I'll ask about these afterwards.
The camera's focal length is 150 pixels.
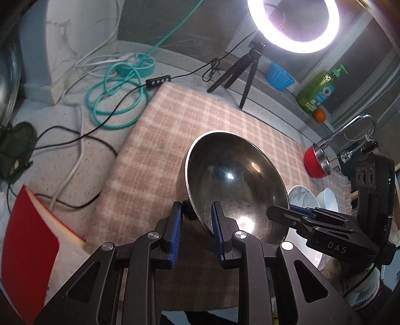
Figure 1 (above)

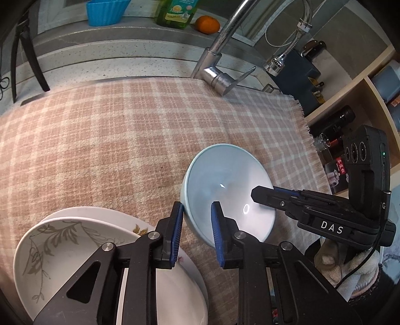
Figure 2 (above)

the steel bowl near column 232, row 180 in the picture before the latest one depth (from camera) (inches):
7.5
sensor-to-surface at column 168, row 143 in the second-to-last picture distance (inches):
9.4
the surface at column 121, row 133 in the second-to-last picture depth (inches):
9.7
